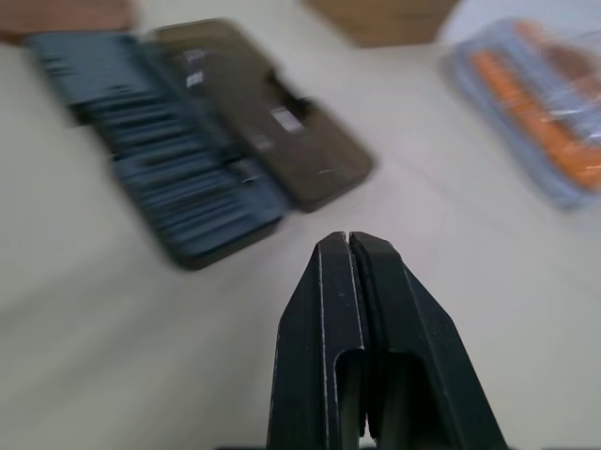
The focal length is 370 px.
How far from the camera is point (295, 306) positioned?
0.226 ft

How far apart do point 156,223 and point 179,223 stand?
0.035 ft

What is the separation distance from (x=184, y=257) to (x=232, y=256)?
2.4cm

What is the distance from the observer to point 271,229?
19.6 centimetres

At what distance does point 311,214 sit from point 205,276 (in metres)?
0.074

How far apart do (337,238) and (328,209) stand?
0.453 ft

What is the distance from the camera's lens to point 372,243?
8.1cm

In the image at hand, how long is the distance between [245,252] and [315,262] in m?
0.112

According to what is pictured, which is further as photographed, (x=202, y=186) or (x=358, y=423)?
(x=202, y=186)

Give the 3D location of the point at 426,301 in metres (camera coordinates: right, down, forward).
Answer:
(0.024, 0.014, 0.068)

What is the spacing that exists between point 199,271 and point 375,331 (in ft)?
0.414

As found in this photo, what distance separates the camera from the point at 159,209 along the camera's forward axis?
177mm

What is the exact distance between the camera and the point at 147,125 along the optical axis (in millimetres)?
204

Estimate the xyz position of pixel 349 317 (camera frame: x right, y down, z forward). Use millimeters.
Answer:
(9, 16, 63)

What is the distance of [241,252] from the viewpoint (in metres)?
0.185

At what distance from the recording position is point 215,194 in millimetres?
190

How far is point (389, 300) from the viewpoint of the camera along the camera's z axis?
0.065 metres

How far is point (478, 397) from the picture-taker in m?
0.055

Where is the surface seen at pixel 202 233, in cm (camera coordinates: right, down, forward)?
(-4.5, 0.5, 17.6)

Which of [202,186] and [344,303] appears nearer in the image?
[344,303]
